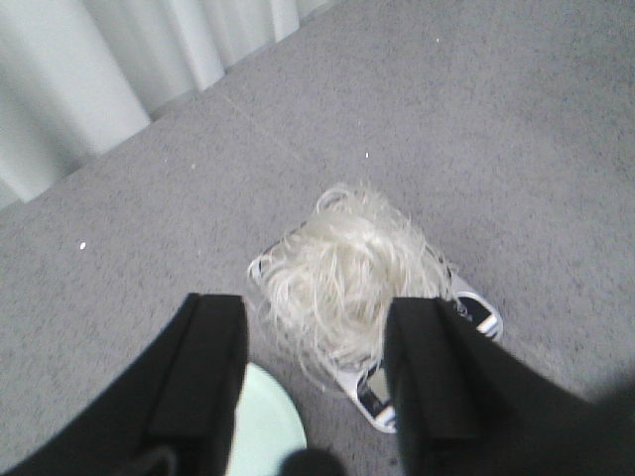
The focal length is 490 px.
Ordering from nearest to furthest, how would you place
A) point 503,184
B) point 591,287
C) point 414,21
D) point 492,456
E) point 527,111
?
point 492,456
point 591,287
point 503,184
point 527,111
point 414,21

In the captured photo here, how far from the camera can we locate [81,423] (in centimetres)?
7.0

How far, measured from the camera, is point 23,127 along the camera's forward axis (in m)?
0.548

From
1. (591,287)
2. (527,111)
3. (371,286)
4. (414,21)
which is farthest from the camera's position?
(414,21)

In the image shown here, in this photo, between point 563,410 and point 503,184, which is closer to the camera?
point 563,410

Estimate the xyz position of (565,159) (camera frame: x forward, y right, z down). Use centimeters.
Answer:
(55.2, 27.8, -6.4)

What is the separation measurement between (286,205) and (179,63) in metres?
0.254

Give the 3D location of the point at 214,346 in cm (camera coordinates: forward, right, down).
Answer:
(9.1, -1.9, 2.4)

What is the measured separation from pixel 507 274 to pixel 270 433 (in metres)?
0.268

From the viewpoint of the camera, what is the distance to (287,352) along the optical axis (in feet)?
1.486

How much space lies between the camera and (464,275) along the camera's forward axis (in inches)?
19.04

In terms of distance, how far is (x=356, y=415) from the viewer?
419 millimetres

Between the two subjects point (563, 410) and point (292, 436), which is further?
point (292, 436)

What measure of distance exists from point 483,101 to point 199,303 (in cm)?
58.0

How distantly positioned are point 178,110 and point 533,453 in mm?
651

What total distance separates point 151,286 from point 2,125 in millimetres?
232

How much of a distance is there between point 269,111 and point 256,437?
0.392 m

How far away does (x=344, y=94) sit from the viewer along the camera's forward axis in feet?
2.097

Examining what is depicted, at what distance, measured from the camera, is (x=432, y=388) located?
0.274 ft

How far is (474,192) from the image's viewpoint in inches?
21.14

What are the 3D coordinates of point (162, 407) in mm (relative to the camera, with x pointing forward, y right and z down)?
(75, -24, 29)

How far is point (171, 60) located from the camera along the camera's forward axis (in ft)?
2.078

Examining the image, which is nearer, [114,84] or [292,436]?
[292,436]
